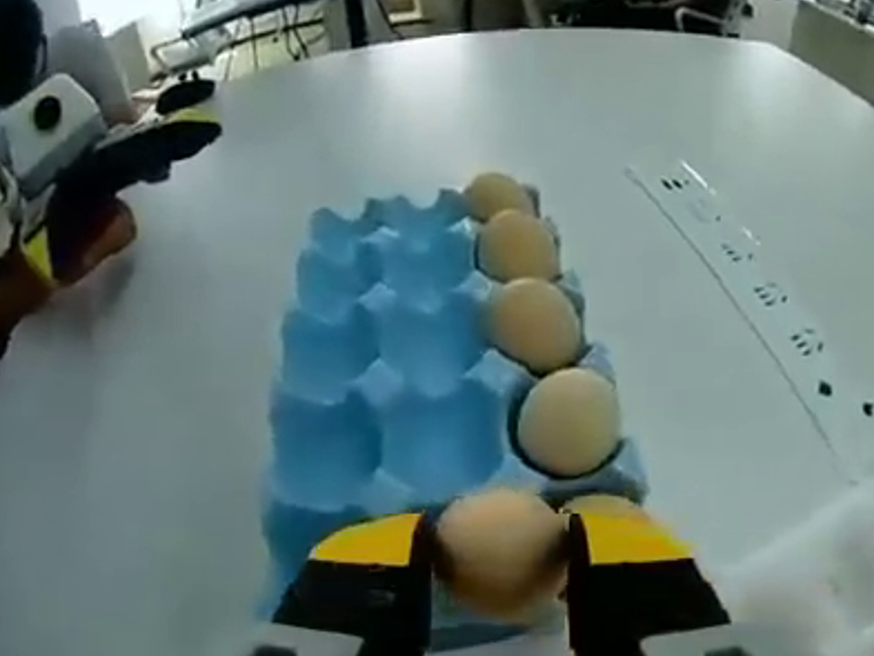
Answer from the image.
### Please tell me the depth of the white power strip near (841, 405) as seen from the camera. Give it in inches.
8.3 in

### Exceeds 3 in in width: the egg near (570, 421)? (yes/no)
No

### If you measured straight from the blue tray near (392, 394) to the white power strip near (841, 405) with a ruler, what would you get (inches)?
9.4 in

